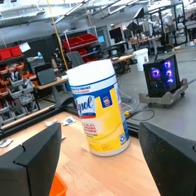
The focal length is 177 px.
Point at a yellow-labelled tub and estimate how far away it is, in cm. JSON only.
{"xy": [97, 106], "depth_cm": 37.6}
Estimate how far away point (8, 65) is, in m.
2.416
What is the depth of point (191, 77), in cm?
309.0
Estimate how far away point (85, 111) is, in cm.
39.0
